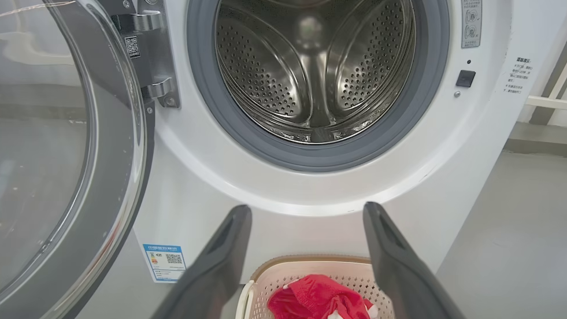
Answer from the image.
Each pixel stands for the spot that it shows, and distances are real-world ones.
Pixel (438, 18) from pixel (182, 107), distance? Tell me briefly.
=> That's roughly 36.2 cm.
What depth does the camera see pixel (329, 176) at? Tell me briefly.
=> It's roughly 46.6 cm from the lens.
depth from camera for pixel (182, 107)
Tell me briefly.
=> It's about 41.5 cm away.
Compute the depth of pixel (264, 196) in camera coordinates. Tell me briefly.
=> 48.7 cm.
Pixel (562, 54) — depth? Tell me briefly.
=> Its depth is about 119.4 cm.
